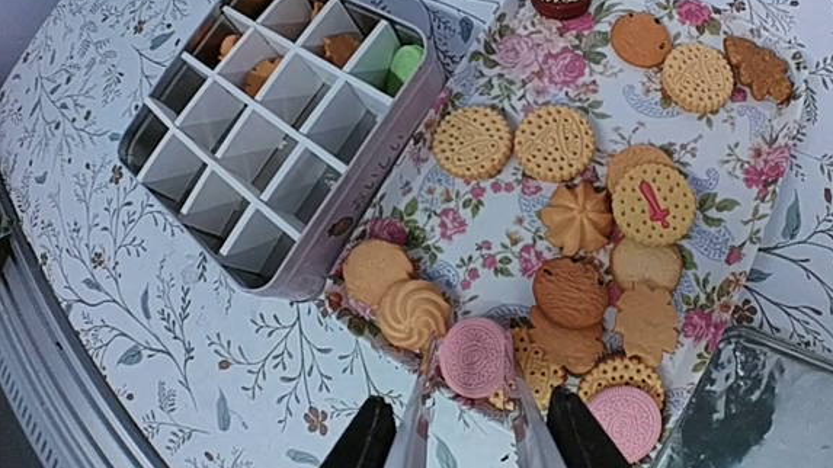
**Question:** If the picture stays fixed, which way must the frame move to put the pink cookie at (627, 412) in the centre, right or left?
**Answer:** right

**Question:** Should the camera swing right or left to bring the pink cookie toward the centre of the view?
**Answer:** right

